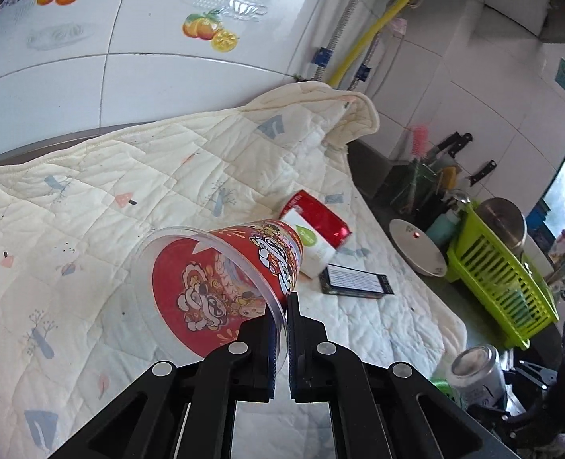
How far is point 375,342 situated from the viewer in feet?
0.973

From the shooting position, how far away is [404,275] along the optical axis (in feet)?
1.427

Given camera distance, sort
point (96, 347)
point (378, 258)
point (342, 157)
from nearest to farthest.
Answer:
1. point (96, 347)
2. point (378, 258)
3. point (342, 157)

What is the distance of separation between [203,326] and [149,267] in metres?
0.052

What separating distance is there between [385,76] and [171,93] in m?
0.568

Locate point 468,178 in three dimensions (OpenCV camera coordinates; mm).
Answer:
(627, -178, 643)

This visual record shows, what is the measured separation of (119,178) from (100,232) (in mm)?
83

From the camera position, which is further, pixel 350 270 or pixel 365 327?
pixel 350 270

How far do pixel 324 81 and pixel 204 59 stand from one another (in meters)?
0.294

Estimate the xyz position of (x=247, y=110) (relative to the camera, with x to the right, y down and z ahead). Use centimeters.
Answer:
(-6.0, -20.5, 38.5)

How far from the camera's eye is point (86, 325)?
0.585 feet

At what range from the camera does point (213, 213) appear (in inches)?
14.57

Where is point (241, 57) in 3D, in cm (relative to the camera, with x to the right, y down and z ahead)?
(-6.8, -28.5, 33.0)

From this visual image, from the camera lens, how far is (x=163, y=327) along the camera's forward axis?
144 mm

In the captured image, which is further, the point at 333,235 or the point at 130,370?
the point at 333,235

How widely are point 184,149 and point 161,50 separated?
16.3 cm

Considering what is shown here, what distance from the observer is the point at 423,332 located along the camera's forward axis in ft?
1.097

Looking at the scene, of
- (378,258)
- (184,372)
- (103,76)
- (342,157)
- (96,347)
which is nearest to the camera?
(184,372)

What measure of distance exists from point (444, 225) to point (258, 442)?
0.657m

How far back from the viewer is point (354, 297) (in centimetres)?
34.8

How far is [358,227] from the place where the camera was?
1.541 ft

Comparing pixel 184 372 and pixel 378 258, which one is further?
pixel 378 258

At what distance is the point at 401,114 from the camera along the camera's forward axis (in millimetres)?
570
